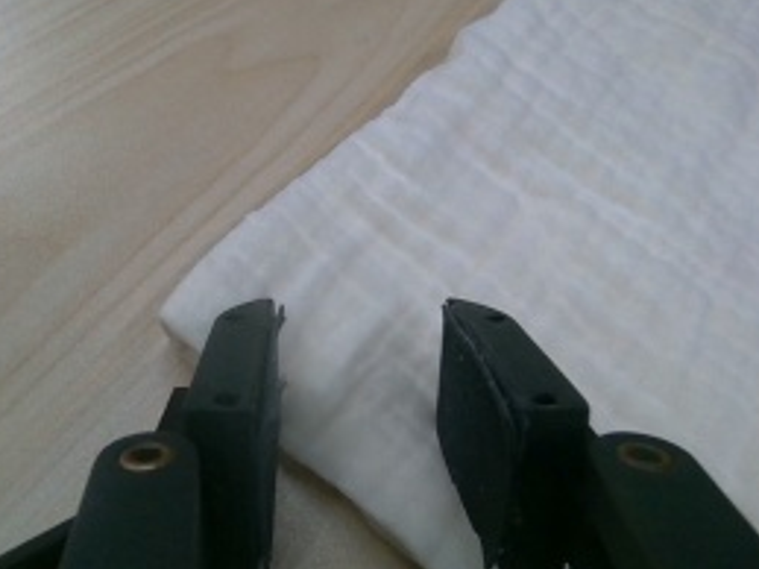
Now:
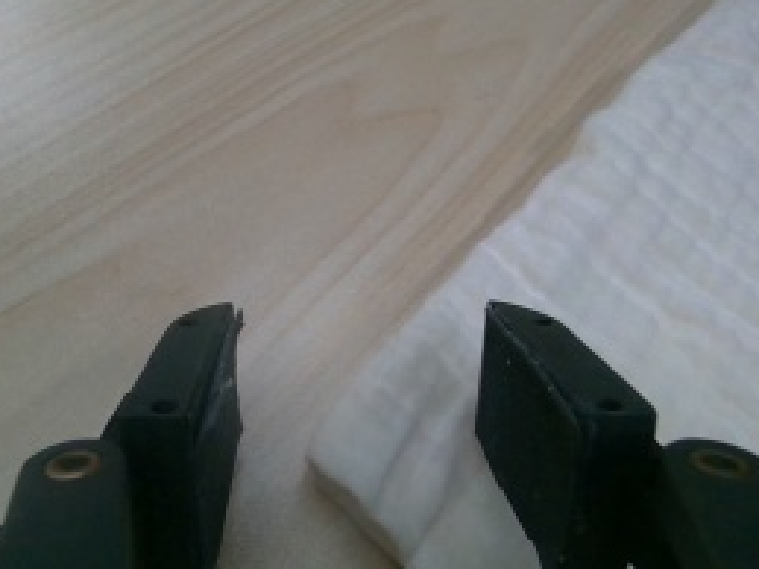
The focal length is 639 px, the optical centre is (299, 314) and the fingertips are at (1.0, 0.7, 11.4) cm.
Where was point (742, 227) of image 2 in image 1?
[606, 117]
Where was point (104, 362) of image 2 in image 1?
out of view
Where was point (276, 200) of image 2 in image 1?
[149, 147]
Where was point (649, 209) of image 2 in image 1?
[512, 100]
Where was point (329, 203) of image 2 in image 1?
[202, 145]
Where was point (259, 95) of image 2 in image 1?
[138, 50]
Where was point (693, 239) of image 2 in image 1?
[555, 126]
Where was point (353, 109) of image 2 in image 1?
[230, 60]
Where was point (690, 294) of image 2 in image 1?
[549, 174]
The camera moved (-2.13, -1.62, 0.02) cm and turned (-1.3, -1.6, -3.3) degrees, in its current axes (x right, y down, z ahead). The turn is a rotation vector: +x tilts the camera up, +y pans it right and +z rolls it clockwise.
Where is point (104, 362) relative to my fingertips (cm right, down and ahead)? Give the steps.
Match in image 1: out of view, so can't triangulate
Depth by eye ~ 12.3 cm
Right of the camera = (x - centre x) * depth / focal length = (104 - 299) * 12.3 / 639 = -3.8 cm
Down from the camera = (y - centre y) * depth / focal length = (362 - 314) * 12.3 / 639 = 0.9 cm
From the fingertips = (right, down, depth) - fingertips = (-3.8, 0.9, 12.3) - (1.0, 0.7, 11.4) = (-4.8, 0.2, 0.9) cm
Would the fingertips close on that exact spot? maybe
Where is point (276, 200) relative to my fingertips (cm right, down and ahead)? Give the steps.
Match in image 1: (149, 147)
Lens distortion: small
Corrected for the turn = (149, 147) rotated by (1.3, 1.6, 3.3) degrees = (177, 125)
Shift in x = 177 - 276 = -99 px
Pixels from centre = 177 - 299 = -122 px
Depth = (focal length * move right - pixels from centre * move ahead) / shift = (639 * (-2.13) - (-122) * 0.02) / (-99) = (-1361.07 - (-2.44)) / (-99) = -1358.63 / (-99) = 13.7 cm
Right of the camera = (x - centre x) * depth / focal length = (276 - 299) * 13.7 / 639 = -0.5 cm
Down from the camera = (y - centre y) * depth / focal length = (200 - 314) * 13.7 / 639 = -2.4 cm
From the fingertips = (right, down, depth) - fingertips = (-0.5, -2.4, 13.7) - (1.0, 0.7, 11.4) = (-1.5, -3.1, 2.3) cm
Would the fingertips close on that exact spot? no
